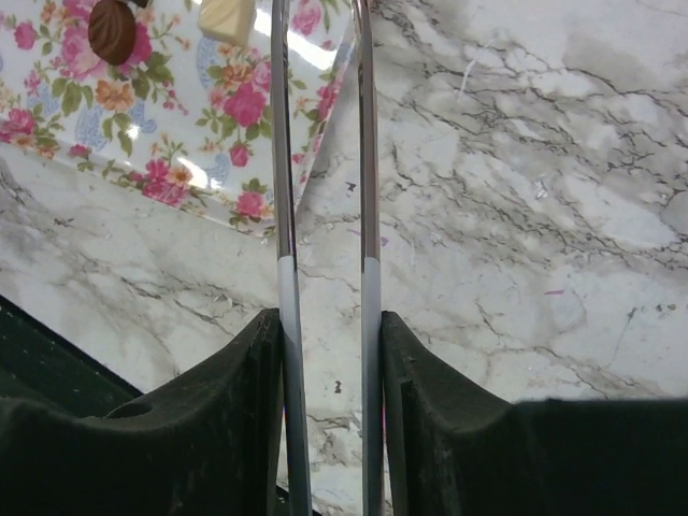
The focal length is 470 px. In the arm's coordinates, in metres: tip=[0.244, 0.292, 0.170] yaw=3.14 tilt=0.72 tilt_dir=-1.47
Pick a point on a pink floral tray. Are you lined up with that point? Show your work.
Pink floral tray: at (155, 123)
Spot straight below the gripper: (366, 252)
Error right in the image ≈ -0.132 m
Error up in the image ≈ 0.085 m
Image right, in the arm's axes = (cos(yaw), sin(yaw)) = (cos(3.14), sin(3.14)) = (-1.000, 0.002)
Image up, in the arm's axes = (-sin(yaw), cos(yaw)) = (-0.002, -1.000)
Move = error right * image right + error up * image up = -0.132 * (-1.000, 0.002) + 0.085 * (-0.002, -1.000) = (0.132, -0.085) m
Goal = tip + move = (0.244, 0.292) + (0.132, -0.085) = (0.376, 0.207) m
Length of the move = sqrt(0.132^2 + (-0.085)^2) = 0.157 m
Lined up (within 0.02 m)? 0.157 >= 0.02, so no
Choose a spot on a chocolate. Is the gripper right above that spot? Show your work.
Chocolate: at (111, 24)
Spot straight below the gripper: (366, 252)
Error right in the image ≈ -0.147 m
Error up in the image ≈ 0.140 m
Image right, in the arm's axes = (cos(yaw), sin(yaw)) = (cos(3.14), sin(3.14)) = (-1.000, 0.002)
Image up, in the arm's axes = (-sin(yaw), cos(yaw)) = (-0.002, -1.000)
Move = error right * image right + error up * image up = -0.147 * (-1.000, 0.002) + 0.140 * (-0.002, -1.000) = (0.147, -0.140) m
Goal = tip + move = (0.244, 0.292) + (0.147, -0.140) = (0.391, 0.152) m
Length of the move = sqrt(0.147^2 + (-0.140)^2) = 0.203 m
Lined up (within 0.02 m)? 0.203 >= 0.02, so no
